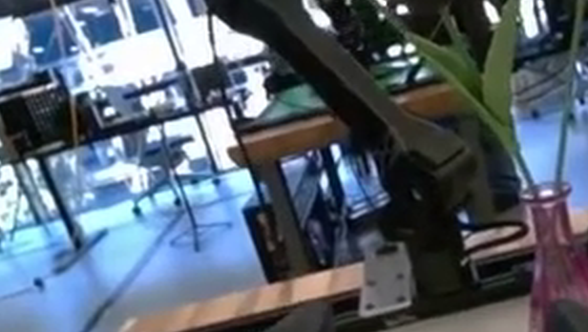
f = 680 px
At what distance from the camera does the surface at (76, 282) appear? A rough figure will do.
About 407 cm.
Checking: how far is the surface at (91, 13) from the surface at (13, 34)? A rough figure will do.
The distance is about 51 cm.
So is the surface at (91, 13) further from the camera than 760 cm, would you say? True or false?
False
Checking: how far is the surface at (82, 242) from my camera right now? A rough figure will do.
Somewhere near 483 cm.
